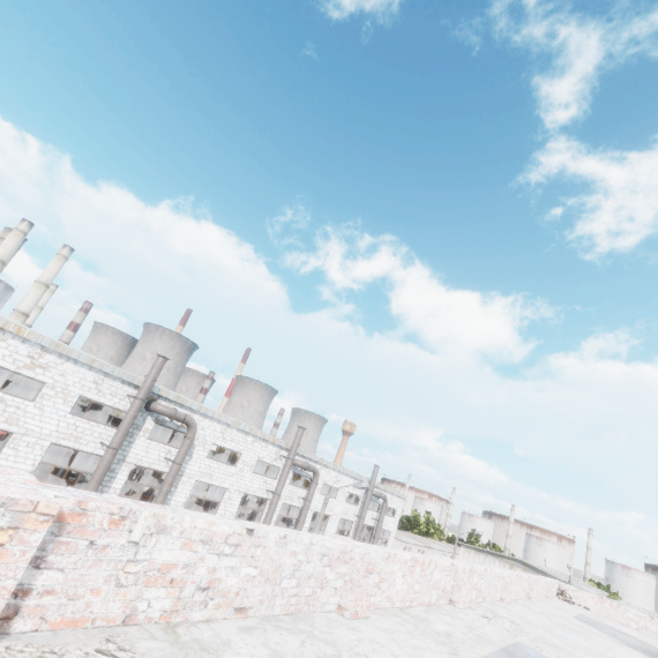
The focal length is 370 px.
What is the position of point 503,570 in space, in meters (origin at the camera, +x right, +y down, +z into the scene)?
(5.51, 7.68, 11.37)

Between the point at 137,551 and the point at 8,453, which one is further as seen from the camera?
the point at 8,453

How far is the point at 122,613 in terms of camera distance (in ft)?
9.05

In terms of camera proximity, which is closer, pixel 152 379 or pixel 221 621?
pixel 221 621

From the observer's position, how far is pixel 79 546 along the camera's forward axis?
2.54 metres

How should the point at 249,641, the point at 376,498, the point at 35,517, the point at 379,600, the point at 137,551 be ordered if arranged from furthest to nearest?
the point at 376,498, the point at 379,600, the point at 249,641, the point at 137,551, the point at 35,517

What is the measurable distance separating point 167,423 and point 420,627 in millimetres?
21072

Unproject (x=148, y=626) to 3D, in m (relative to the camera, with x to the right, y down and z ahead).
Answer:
(-1.43, 2.37, 2.88)

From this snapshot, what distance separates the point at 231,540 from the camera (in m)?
3.49

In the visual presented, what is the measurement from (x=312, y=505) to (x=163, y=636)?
33.6 metres

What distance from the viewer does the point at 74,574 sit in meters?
2.52

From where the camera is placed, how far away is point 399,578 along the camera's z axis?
6.05 metres

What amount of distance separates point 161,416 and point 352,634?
2141 centimetres

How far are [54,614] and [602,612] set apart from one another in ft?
85.6

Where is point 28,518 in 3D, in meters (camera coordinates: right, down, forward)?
(-1.77, 1.13, 2.17)

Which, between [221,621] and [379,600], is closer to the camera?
[221,621]

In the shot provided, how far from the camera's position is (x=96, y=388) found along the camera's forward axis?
2003 cm

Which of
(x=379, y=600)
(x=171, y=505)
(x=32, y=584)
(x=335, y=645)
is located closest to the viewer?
(x=32, y=584)

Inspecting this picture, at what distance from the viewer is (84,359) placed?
19.4 meters

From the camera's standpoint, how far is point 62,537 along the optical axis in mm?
2468

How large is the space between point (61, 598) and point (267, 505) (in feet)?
97.7

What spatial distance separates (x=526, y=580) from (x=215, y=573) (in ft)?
50.0

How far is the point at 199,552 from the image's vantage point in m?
3.24
